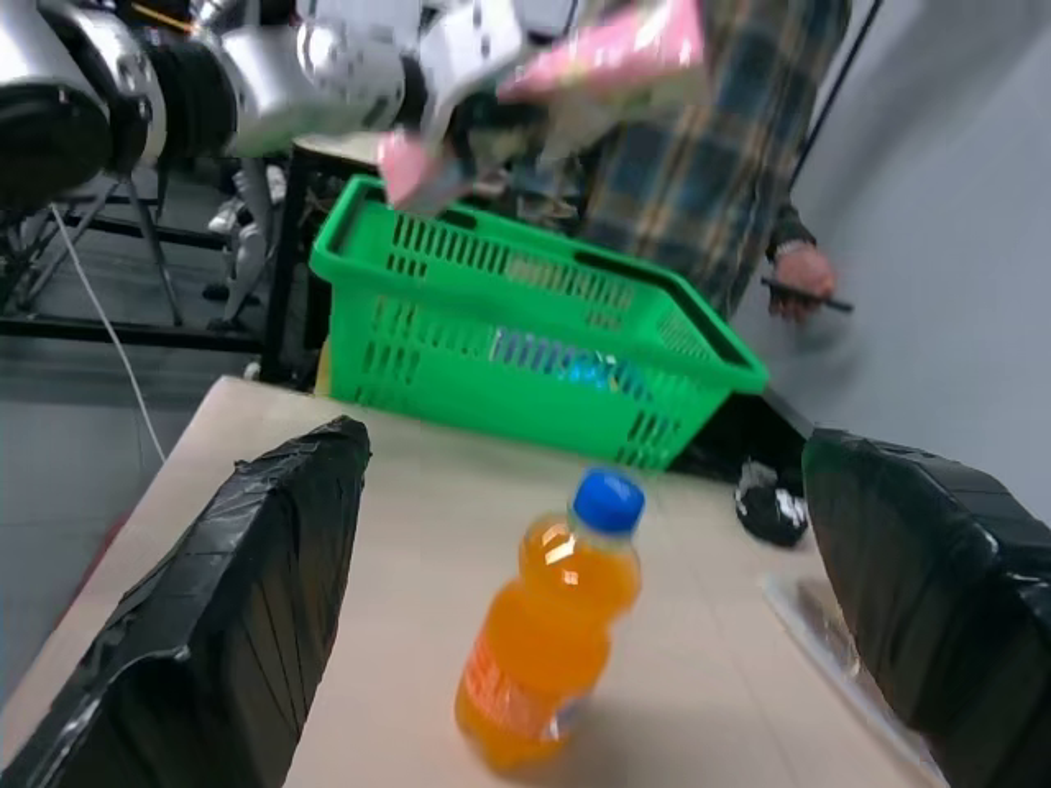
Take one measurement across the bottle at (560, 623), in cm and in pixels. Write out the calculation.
Actual size: about 5.7 cm
Edge pixels: (498, 593), (610, 648)
Size in pixels = sqrt((610 - 498)^2 + (648 - 593)^2) = 125 px
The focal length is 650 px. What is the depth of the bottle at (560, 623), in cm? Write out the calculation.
Distance from the camera = focal length * actual size / size in pixels = 650 * 5.7 / 125 = 29.6 cm
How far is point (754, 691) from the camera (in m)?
0.405
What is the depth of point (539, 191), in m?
0.902
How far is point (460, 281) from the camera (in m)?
0.761
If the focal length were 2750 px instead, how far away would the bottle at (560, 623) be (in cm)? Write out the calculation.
Distance from the camera = focal length * actual size / size in pixels = 2750 * 5.7 / 125 = 125.4 cm
